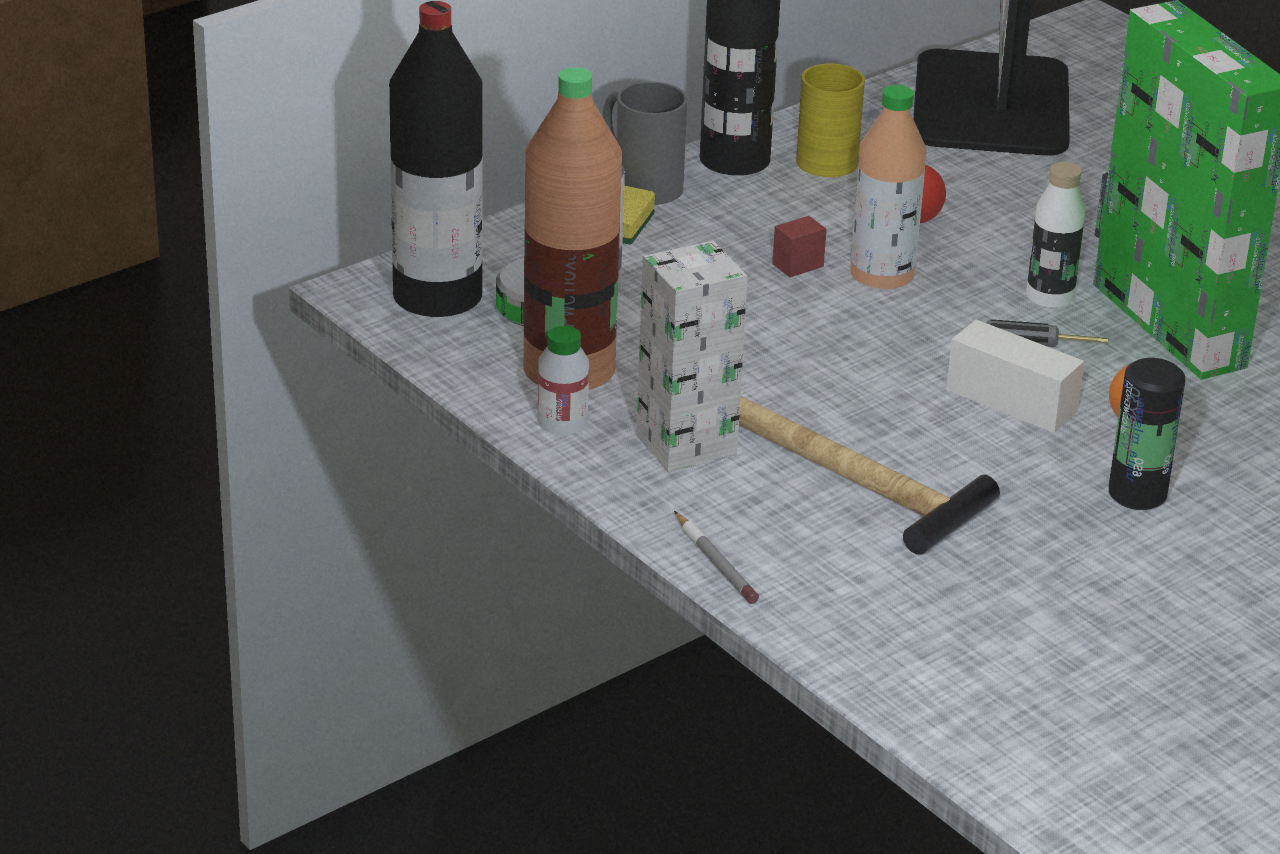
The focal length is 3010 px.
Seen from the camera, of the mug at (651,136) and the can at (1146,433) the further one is the mug.
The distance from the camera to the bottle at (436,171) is 285 centimeters.
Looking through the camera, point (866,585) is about 260 centimeters away.
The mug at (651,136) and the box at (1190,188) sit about 57 centimeters from each other.
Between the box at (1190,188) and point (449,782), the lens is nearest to the box at (1190,188).
